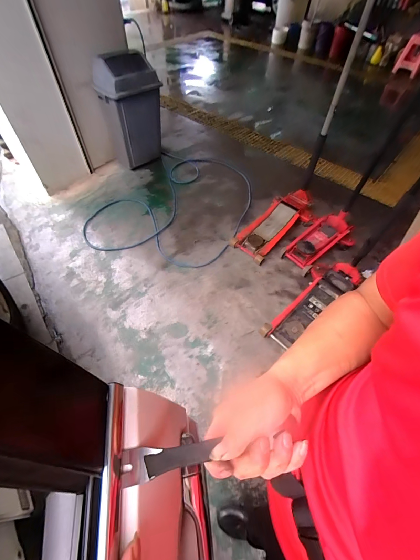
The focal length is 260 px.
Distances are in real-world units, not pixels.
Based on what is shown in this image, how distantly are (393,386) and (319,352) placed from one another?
10.8 cm

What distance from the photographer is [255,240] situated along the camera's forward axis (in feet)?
6.04

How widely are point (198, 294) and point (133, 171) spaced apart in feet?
4.64

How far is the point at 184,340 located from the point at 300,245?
0.96 m

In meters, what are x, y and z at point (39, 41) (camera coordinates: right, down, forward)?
(-0.926, -1.294, 1.422)

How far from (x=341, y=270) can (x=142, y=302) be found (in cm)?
123.4

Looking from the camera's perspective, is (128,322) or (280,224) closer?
(128,322)

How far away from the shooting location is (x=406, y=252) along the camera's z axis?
0.32 m

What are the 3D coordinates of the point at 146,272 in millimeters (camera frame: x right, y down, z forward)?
(-418, -49, 1735)

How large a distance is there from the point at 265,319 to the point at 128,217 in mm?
1258

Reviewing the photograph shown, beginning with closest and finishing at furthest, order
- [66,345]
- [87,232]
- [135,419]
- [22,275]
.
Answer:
[135,419], [66,345], [22,275], [87,232]

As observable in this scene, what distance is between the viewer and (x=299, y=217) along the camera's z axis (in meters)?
1.98

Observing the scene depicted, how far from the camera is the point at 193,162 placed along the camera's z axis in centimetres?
257.9

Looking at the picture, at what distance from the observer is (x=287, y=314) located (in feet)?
4.74

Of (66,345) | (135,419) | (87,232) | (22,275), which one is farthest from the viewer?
(87,232)

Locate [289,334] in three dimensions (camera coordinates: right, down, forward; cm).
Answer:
(39.8, 27.3, 131.2)

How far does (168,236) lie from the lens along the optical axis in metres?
1.91

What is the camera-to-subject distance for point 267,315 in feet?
5.05

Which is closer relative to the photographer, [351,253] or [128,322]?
[128,322]

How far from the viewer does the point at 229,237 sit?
1908mm

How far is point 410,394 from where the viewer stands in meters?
0.21

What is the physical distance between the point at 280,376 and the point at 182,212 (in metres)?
1.88

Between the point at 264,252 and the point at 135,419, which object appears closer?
the point at 135,419
